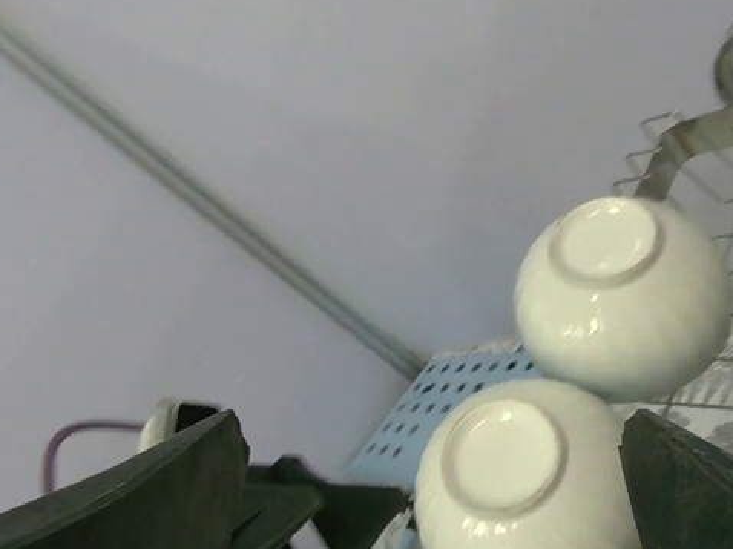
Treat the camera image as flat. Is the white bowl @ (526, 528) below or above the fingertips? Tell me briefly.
In the camera image, the white bowl @ (526, 528) is below the fingertips.

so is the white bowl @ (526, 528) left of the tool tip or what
No

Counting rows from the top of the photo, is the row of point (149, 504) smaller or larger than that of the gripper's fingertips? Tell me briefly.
The row number is larger for point (149, 504).

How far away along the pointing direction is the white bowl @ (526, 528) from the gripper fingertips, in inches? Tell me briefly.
About 1.3 inches along the axis.

